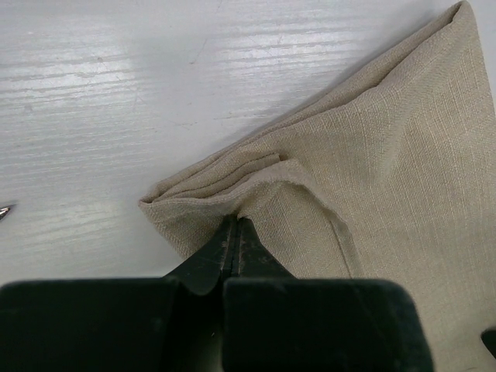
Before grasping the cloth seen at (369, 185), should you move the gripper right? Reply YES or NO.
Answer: YES
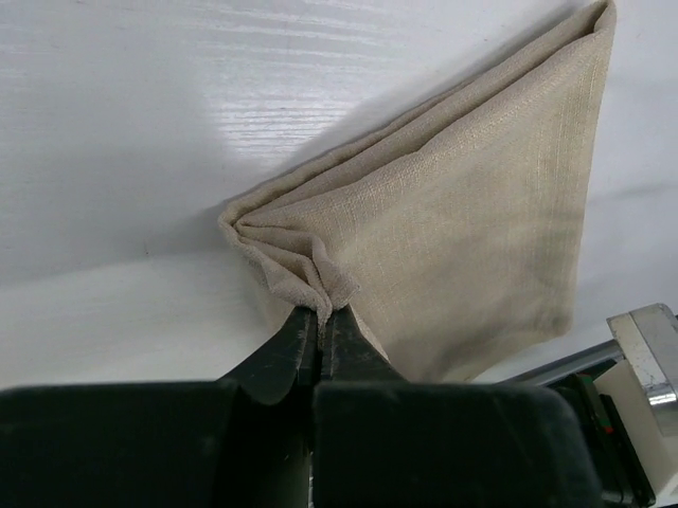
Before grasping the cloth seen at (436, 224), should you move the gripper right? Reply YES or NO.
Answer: YES
